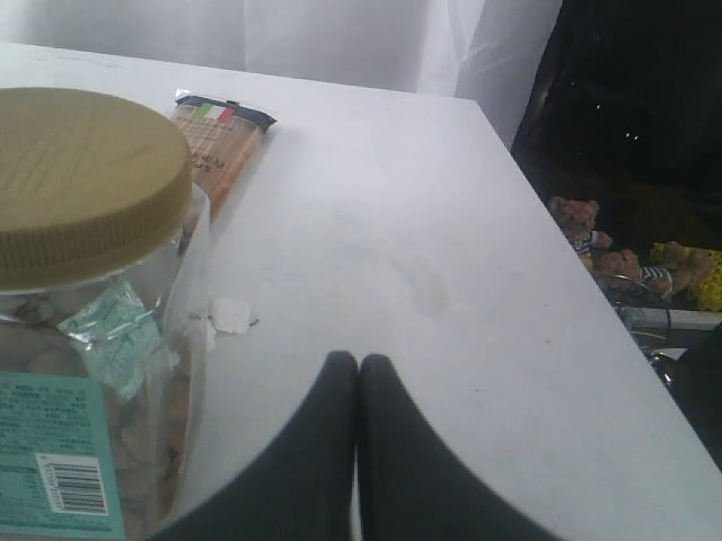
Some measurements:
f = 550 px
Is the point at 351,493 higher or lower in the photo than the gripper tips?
lower
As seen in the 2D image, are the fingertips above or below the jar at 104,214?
below
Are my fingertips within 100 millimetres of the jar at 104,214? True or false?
true
